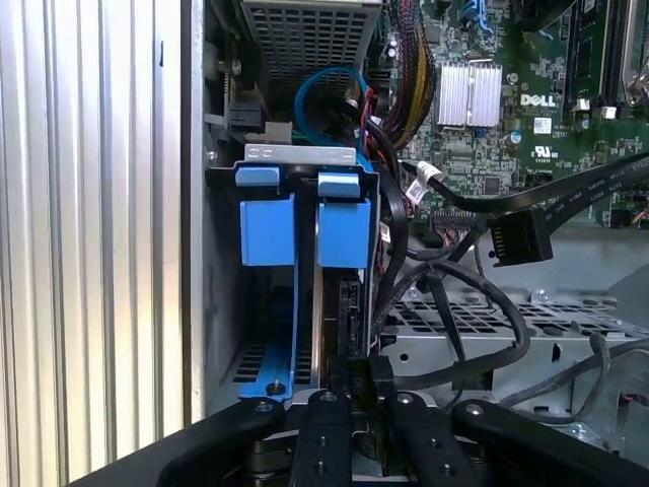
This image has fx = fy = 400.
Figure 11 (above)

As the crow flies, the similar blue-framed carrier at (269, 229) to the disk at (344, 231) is 3.0cm.
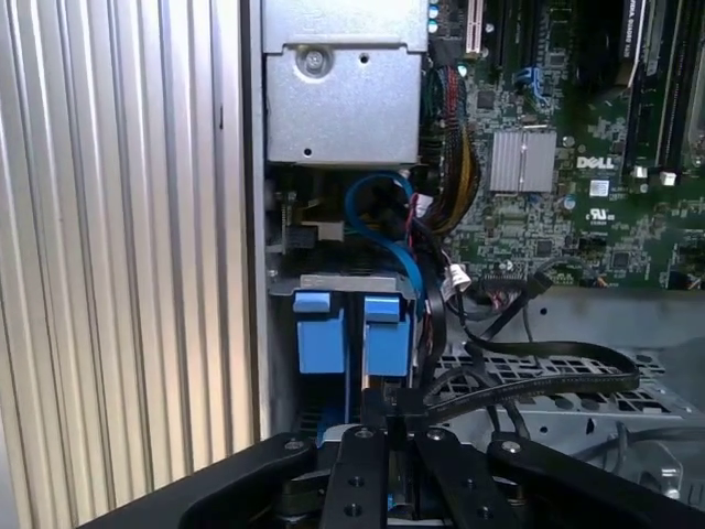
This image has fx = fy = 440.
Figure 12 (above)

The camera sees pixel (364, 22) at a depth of 16.9cm.
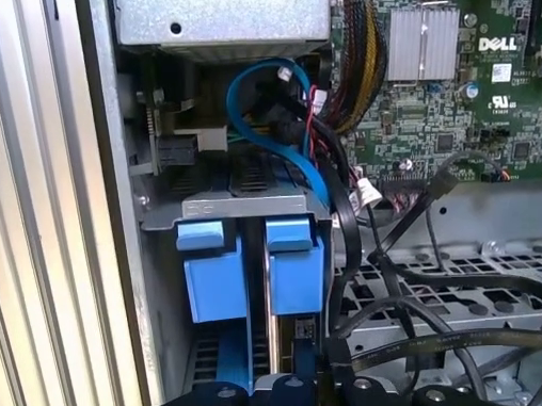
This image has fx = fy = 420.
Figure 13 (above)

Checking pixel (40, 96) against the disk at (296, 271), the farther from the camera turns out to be pixel (40, 96).
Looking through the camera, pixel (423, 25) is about 26.0cm away.
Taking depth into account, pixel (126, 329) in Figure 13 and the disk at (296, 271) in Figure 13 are 22.5cm apart.
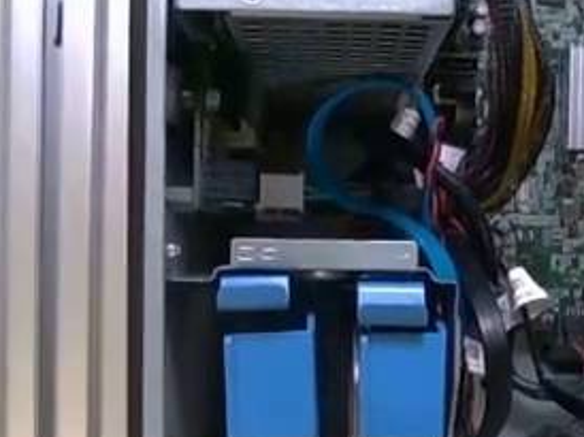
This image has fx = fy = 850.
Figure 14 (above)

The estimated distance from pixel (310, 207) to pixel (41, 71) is 15.9cm.
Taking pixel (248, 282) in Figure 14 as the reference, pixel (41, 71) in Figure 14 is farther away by 16.6cm.
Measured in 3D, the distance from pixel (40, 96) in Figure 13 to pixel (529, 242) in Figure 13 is 37.6cm.
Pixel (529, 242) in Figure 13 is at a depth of 32.9cm.
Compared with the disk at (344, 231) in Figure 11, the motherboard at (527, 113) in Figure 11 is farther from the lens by 13.1cm.
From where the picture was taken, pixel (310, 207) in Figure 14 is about 26.0cm away.
